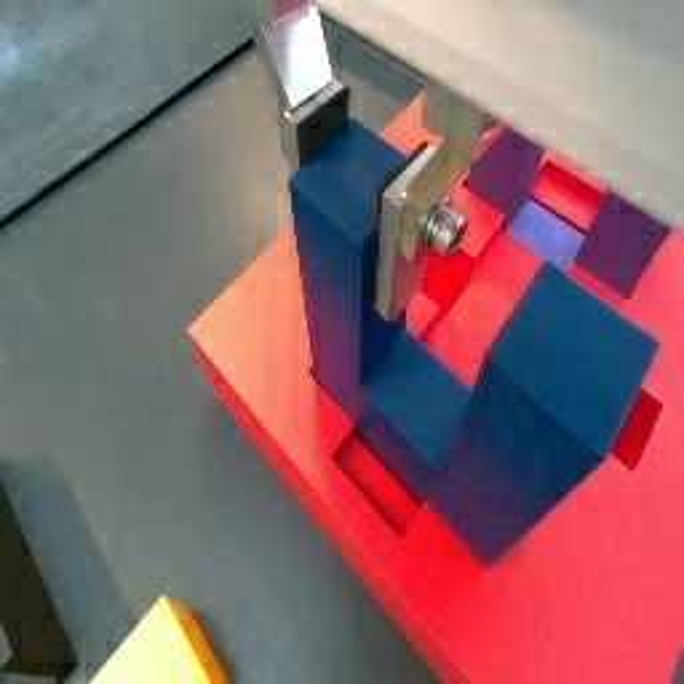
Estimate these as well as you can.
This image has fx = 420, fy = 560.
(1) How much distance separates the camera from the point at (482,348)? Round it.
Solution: The distance between the lens and the point at (482,348) is 9 inches.
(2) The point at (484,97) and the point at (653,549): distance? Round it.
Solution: The vector from the point at (484,97) to the point at (653,549) has a length of 7 inches.
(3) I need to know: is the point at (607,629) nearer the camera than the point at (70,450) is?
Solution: yes
